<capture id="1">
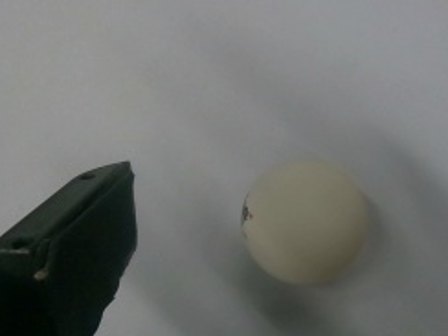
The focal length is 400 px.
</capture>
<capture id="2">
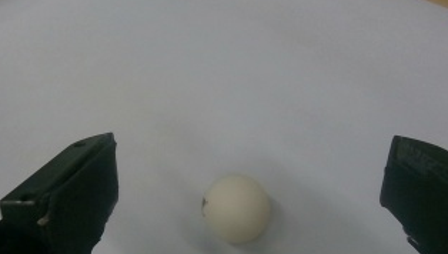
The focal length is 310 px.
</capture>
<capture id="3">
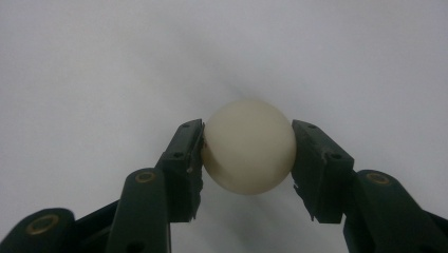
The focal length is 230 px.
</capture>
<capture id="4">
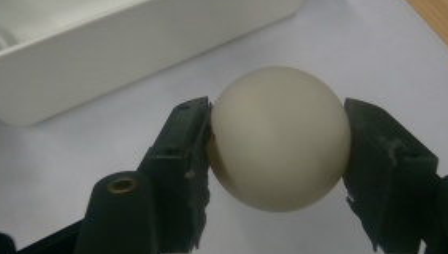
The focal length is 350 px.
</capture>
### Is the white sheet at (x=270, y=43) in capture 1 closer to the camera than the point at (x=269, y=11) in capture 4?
Yes

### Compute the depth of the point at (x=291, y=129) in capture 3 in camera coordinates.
~9.6 centimetres

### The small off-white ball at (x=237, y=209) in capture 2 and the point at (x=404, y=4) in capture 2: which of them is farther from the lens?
The point at (x=404, y=4) in capture 2

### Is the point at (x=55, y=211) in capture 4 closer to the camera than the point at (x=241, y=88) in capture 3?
No

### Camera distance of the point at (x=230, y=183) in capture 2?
~17.9 centimetres

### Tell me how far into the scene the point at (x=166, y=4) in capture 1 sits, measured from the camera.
~18.5 centimetres

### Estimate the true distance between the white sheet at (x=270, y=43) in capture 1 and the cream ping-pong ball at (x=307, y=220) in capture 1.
~9.4 centimetres

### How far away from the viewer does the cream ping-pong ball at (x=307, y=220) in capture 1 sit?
~11.3 centimetres

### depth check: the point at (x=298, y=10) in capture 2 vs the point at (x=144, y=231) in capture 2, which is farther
The point at (x=298, y=10) in capture 2

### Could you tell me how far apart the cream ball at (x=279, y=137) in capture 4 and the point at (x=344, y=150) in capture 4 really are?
~1.9 centimetres

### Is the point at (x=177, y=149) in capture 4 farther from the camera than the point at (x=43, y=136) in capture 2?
No

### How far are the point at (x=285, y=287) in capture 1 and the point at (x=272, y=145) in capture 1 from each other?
~5.4 centimetres

